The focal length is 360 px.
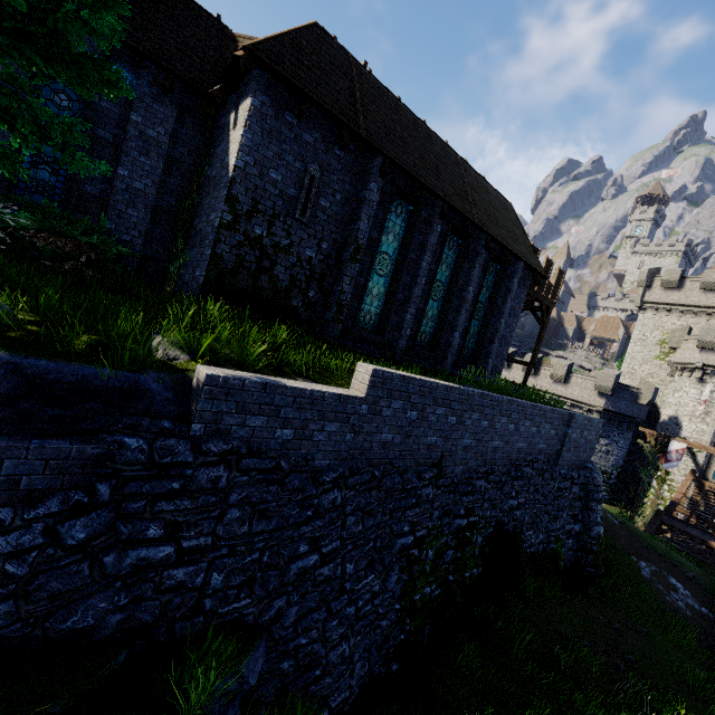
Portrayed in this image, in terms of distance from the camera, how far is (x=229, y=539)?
560 cm

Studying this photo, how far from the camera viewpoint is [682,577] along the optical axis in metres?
16.9

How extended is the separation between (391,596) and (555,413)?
8.28 meters

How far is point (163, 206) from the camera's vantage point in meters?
10.7

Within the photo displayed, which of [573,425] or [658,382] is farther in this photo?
[658,382]

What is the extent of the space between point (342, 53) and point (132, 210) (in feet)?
26.4

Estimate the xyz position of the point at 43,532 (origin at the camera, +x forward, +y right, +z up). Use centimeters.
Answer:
(410, -361, -201)

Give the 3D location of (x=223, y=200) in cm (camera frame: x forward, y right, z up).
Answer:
(894, -334, 392)

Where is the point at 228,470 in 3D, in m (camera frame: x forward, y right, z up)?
(5.45, -1.97, -1.73)

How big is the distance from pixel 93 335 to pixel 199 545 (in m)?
3.64

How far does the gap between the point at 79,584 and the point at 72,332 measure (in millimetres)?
3506

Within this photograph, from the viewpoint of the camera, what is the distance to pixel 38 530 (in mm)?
4066

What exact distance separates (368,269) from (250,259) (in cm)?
385

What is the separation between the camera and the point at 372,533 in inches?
298

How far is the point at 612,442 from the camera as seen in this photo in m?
32.6

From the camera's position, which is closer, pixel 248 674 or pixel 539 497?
pixel 248 674

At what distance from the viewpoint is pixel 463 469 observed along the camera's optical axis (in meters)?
9.64

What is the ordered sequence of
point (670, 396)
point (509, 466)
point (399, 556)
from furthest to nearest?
point (670, 396), point (509, 466), point (399, 556)

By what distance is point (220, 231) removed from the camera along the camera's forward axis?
355 inches

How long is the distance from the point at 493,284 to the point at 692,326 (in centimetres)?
3187

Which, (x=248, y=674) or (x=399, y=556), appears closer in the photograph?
(x=248, y=674)

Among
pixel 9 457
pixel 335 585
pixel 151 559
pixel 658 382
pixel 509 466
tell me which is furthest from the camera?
pixel 658 382

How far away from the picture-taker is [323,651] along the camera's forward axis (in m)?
6.70
